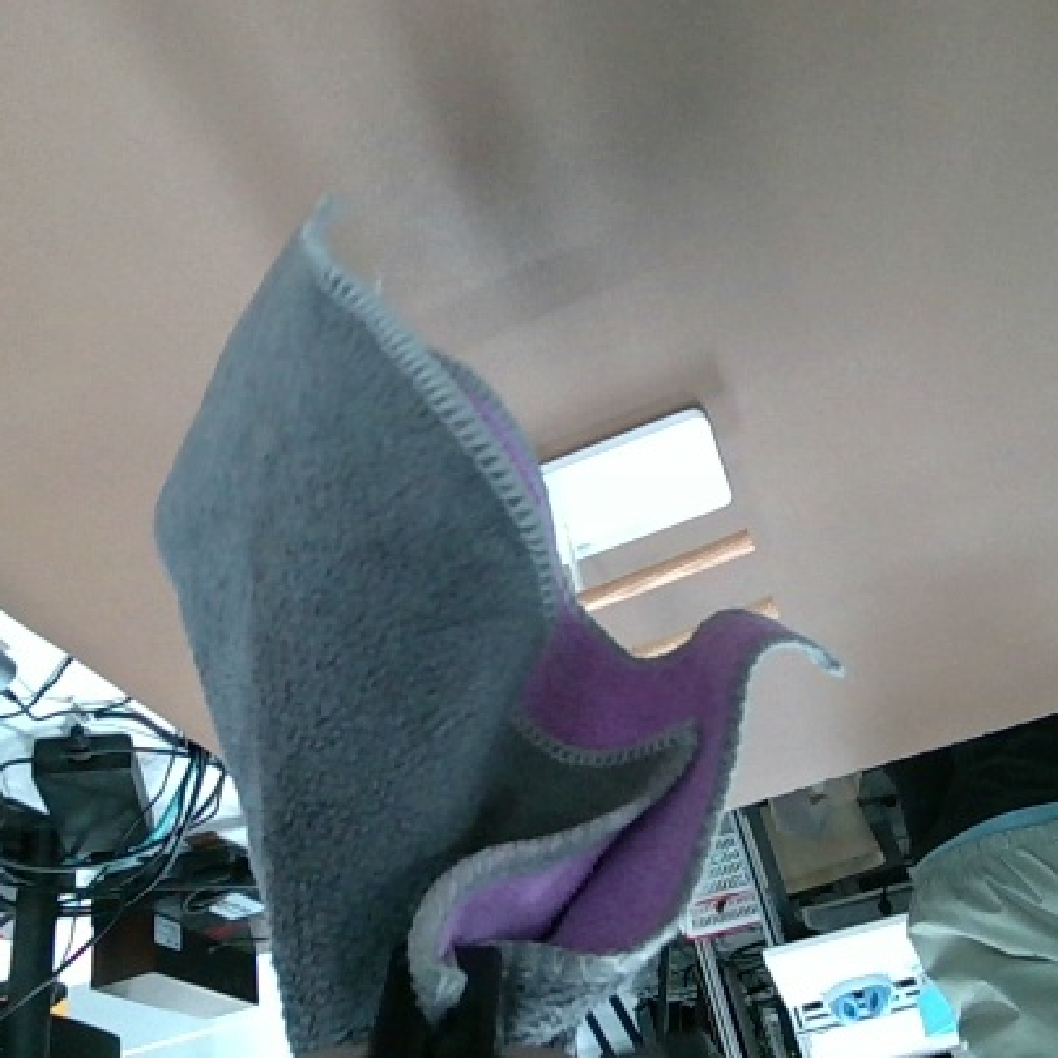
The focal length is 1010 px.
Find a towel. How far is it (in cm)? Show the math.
Pixel: (353, 675)
Edge pixels: (154, 517), (667, 938)
Size in pixels = √((667 - 154)² + (938 - 517)²) = 664 px
Actual size ≈ 12.0 cm
Distance = focal length × actual size / size in pixels = 1010 × 12.0 / 664 = 18.3 cm
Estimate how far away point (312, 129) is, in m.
0.452
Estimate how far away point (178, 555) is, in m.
0.188
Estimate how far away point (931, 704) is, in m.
1.079
